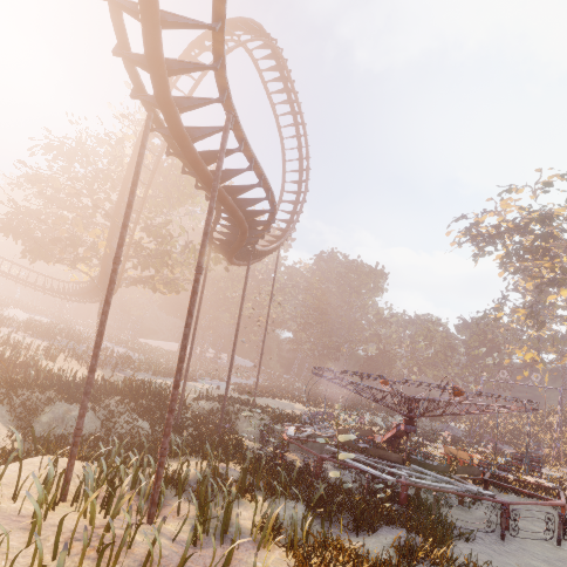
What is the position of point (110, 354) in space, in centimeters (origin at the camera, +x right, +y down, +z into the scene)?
(-1755, 730, 3663)

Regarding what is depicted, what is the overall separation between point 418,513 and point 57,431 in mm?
13019

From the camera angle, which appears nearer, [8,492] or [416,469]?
[8,492]

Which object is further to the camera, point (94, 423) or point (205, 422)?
point (205, 422)

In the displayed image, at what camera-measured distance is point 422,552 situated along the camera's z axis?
8462mm

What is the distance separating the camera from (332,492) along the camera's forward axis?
11728mm

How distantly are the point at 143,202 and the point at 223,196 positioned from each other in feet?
44.4

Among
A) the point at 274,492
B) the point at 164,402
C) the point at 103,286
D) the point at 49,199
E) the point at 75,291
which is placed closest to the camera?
the point at 274,492

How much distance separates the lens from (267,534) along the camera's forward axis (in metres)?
7.86

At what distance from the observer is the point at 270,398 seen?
35021mm

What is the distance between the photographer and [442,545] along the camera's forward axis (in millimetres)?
8989

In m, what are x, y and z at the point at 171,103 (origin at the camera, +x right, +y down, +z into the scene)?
(-2.43, -3.81, 8.30)

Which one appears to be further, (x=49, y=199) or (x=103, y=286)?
(x=103, y=286)

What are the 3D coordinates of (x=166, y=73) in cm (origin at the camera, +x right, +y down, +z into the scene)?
(-237, -418, 782)

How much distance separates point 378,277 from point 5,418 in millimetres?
69667

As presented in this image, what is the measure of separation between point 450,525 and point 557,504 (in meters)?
5.24

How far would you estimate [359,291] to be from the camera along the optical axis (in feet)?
246

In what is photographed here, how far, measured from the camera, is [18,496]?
6.58 meters

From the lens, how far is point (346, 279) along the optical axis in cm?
7437

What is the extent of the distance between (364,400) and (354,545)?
174ft

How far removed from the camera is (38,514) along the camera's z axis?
4.99 metres

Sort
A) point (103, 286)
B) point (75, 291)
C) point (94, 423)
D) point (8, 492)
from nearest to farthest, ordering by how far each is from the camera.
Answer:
point (8, 492), point (94, 423), point (103, 286), point (75, 291)

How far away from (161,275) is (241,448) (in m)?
23.7
